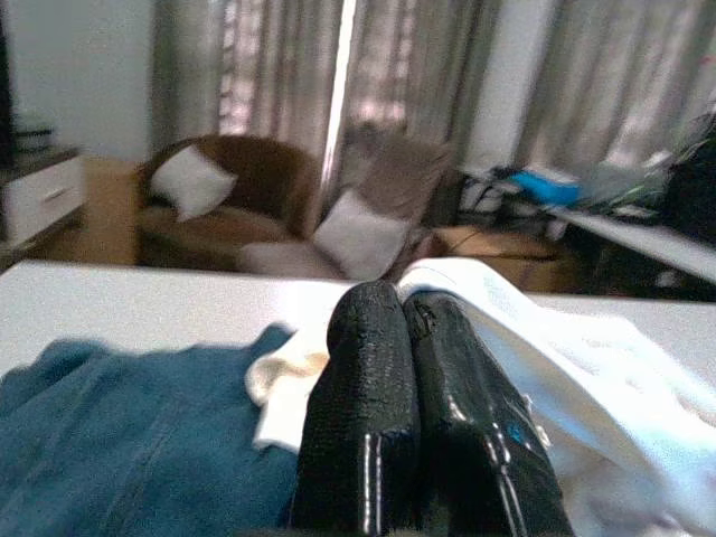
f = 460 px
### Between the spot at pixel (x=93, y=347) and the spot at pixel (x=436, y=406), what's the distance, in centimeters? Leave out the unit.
36

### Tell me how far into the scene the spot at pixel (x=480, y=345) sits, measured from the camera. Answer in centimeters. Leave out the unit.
8

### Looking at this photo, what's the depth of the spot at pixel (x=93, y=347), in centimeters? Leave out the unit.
35

